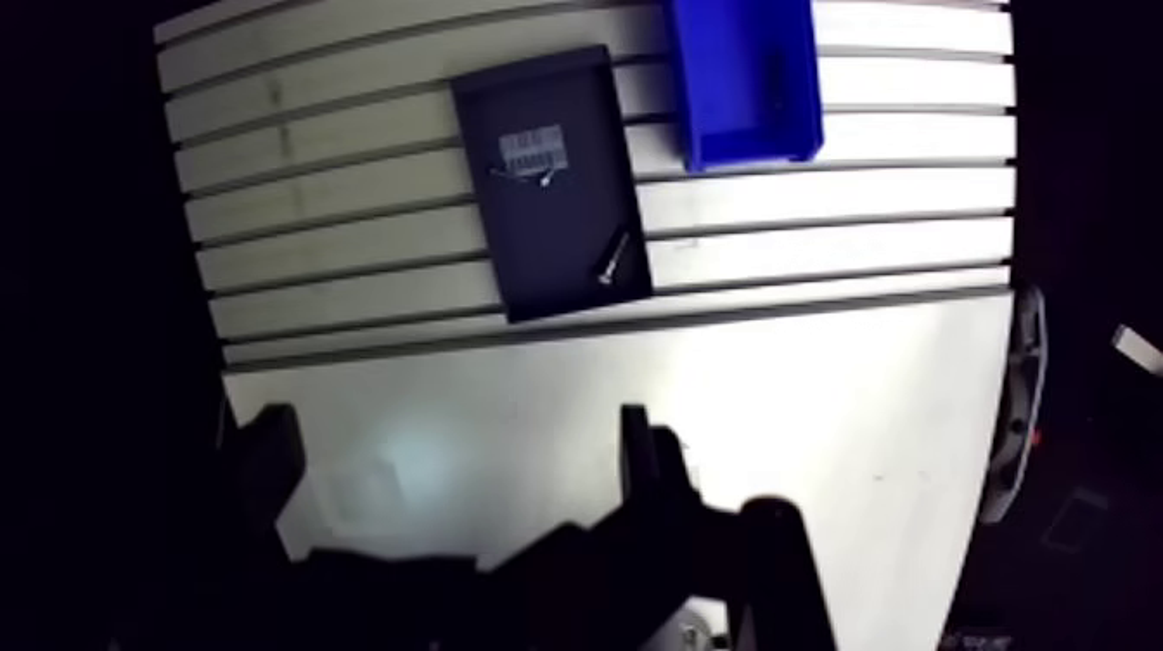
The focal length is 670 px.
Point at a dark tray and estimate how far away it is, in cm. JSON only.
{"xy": [539, 113], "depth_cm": 51.4}
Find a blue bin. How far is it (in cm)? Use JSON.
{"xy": [745, 38], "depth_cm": 49.1}
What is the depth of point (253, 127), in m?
0.528
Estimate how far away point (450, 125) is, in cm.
52.3
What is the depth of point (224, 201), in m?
0.547
